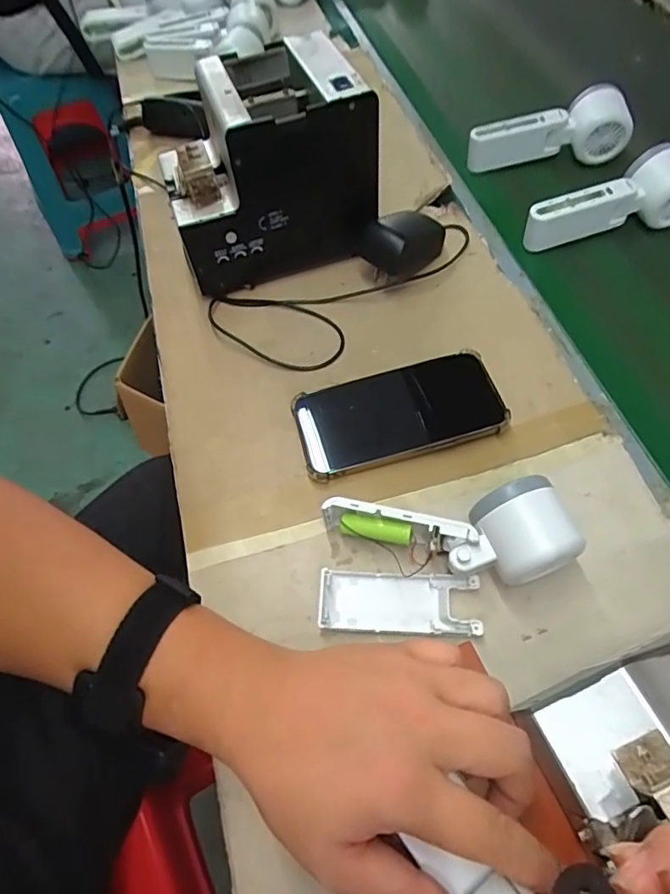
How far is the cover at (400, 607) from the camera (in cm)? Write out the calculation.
Opposite edges: (318, 616), (482, 623)
Actual size ~ 10.9 cm
Size in pixels = sqrt((482 - 318)**2 + (623 - 616)**2) = 164 px
Focal length ~ 530 px
Distance from the camera = focal length * actual size / size in pixels = 530 * 10.9 / 164 = 35.2 cm
